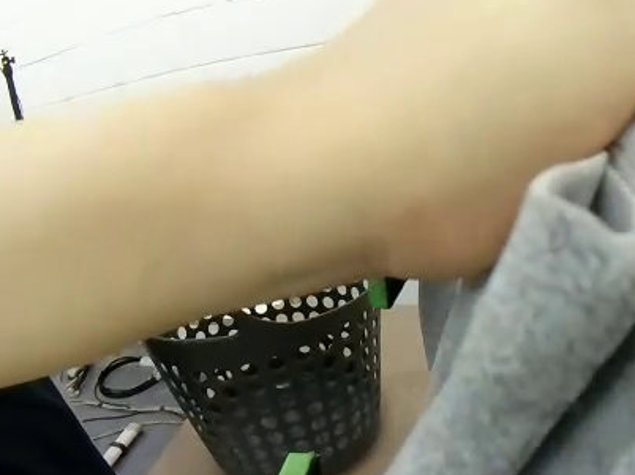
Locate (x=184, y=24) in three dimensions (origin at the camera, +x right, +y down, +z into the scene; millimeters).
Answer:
(-460, -722, 1819)

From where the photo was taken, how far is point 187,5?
5.874 ft

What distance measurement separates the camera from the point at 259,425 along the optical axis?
48.1 cm

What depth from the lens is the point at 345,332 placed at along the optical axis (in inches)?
18.74

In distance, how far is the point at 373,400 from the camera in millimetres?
544

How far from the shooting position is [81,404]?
91.03 inches

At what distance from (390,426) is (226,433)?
0.191 meters

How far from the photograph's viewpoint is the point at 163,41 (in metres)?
1.865

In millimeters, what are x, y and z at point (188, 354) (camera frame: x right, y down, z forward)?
(-105, 93, 448)

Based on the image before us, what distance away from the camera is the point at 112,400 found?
2306mm

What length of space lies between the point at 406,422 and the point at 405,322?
207mm

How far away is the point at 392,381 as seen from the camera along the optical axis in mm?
663

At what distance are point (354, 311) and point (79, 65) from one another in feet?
6.388

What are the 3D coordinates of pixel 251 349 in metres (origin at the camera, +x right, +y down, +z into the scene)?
(-0.052, 0.087, 0.439)

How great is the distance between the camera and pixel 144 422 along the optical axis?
214.2 centimetres

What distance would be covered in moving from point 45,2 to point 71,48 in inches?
9.54

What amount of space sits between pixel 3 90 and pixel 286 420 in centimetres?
232.6
